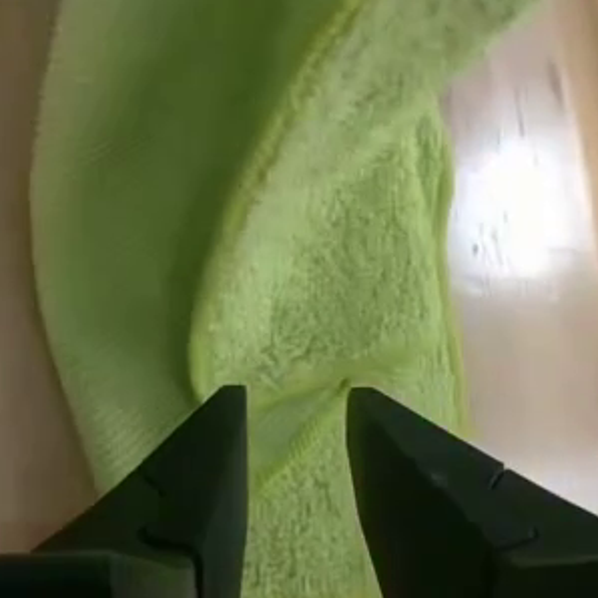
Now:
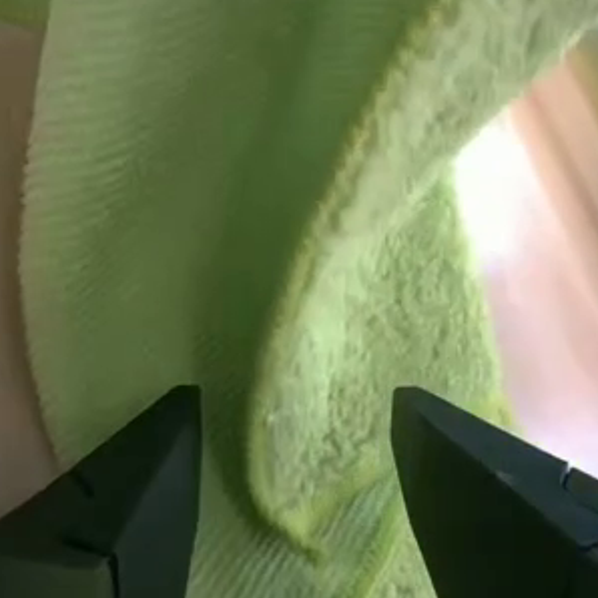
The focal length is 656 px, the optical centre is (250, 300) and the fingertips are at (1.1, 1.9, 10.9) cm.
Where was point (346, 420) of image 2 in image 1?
[285, 338]
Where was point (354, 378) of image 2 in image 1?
[296, 305]
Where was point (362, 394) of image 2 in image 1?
[302, 319]
